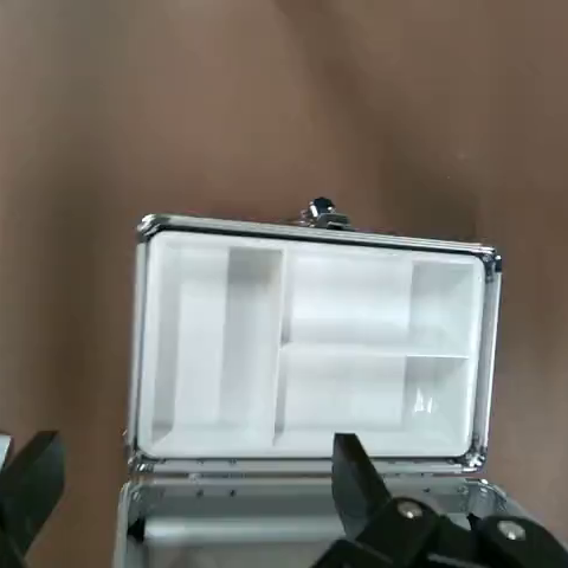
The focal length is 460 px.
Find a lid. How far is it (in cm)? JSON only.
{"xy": [284, 337], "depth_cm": 33.6}
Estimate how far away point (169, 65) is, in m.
0.395
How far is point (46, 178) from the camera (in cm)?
38.2
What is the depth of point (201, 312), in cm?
32.8
